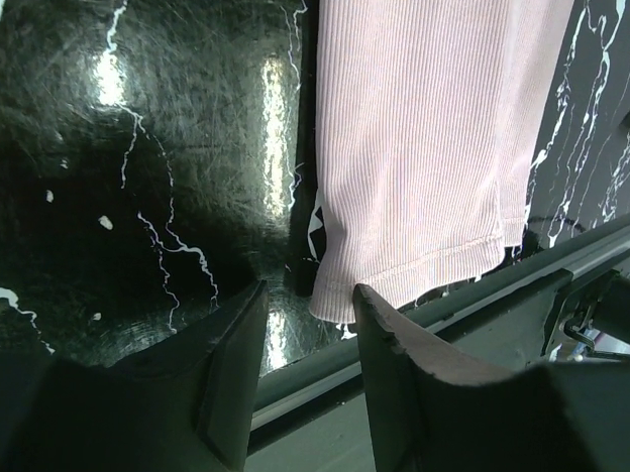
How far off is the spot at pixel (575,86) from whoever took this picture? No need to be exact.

About 0.25 m.

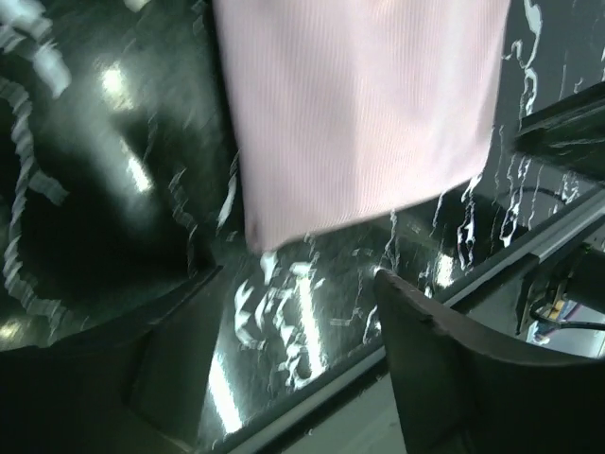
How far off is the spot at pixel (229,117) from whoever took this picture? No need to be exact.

About 0.14 m.

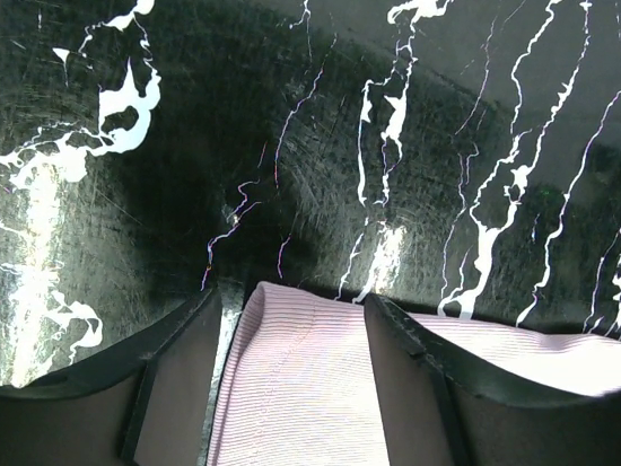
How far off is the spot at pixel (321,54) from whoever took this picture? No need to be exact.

About 0.15 m.

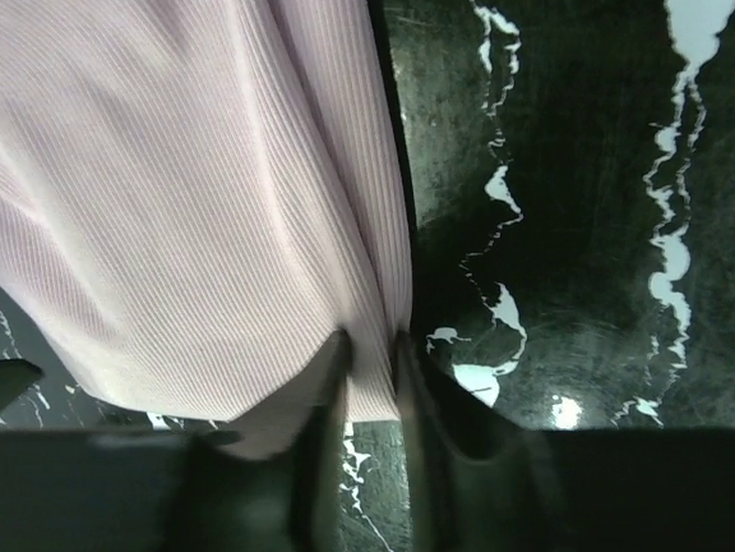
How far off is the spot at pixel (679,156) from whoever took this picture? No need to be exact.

About 0.10 m.

